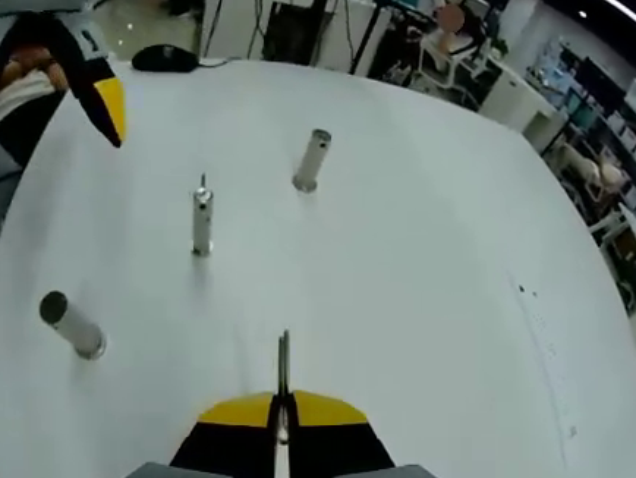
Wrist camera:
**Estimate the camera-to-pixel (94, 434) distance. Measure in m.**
0.130 metres

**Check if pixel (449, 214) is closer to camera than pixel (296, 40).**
yep

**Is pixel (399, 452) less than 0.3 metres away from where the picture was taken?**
yep

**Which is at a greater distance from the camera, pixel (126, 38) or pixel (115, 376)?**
pixel (126, 38)

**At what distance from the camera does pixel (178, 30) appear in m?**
2.268 metres

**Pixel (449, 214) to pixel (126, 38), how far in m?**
3.016 metres

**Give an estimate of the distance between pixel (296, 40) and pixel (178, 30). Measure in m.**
1.242 metres

